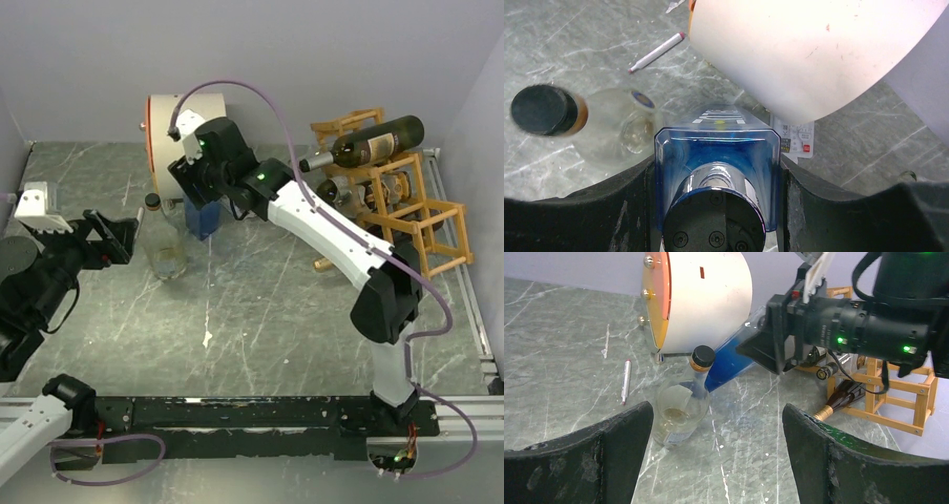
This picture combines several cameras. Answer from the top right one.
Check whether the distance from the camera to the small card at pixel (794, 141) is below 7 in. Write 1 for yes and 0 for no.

0

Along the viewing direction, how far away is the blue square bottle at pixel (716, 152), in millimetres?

Approx. 109 mm.

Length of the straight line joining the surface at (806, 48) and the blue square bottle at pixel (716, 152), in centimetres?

Approx. 13.2 cm.

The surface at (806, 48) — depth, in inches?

Approx. 7.5 in.

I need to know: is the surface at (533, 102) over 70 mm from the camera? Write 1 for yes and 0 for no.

1

